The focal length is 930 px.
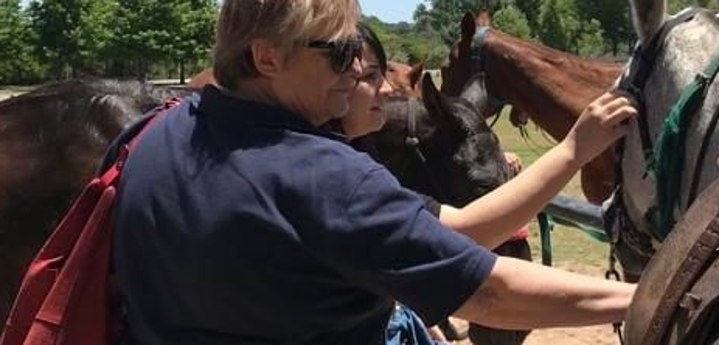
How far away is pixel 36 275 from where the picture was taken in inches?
72.2

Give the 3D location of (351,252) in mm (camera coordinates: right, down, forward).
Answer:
(-12, 129, 1515)

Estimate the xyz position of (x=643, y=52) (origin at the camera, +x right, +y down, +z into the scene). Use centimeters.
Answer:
(78, -33, 249)

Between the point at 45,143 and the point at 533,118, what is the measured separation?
3042 millimetres

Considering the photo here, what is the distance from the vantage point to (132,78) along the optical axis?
4.01 m

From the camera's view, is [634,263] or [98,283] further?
[634,263]

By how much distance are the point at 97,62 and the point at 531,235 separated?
5858 centimetres

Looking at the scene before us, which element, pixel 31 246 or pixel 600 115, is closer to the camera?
pixel 600 115

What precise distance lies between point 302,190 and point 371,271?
174 mm

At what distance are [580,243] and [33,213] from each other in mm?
6717

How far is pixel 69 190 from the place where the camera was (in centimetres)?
368

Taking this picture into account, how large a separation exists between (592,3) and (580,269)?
68.5 meters

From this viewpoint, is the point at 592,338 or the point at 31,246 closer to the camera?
the point at 31,246

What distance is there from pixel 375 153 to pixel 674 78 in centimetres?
179

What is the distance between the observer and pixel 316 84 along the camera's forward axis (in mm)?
1676

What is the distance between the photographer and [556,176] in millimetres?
2005

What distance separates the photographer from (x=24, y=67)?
66.0 metres

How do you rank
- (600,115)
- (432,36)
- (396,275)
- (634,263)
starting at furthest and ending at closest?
1. (432,36)
2. (634,263)
3. (600,115)
4. (396,275)

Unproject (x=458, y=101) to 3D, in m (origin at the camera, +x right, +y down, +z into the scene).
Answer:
(0.44, -0.31, 4.06)

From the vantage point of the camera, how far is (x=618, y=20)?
7155cm

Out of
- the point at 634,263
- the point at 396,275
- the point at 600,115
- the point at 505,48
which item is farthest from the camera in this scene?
the point at 505,48

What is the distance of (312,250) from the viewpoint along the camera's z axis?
154cm

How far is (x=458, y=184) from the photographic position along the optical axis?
3.91 meters
